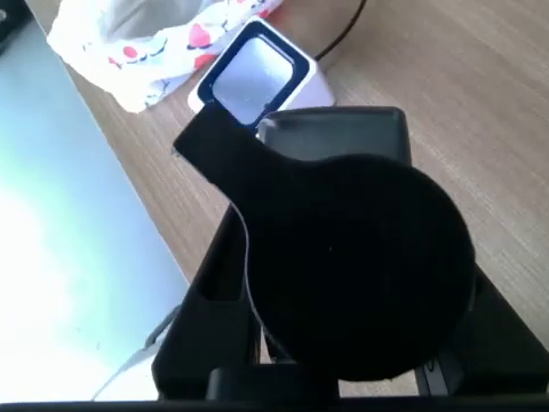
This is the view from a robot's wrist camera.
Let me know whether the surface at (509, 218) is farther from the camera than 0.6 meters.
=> nope
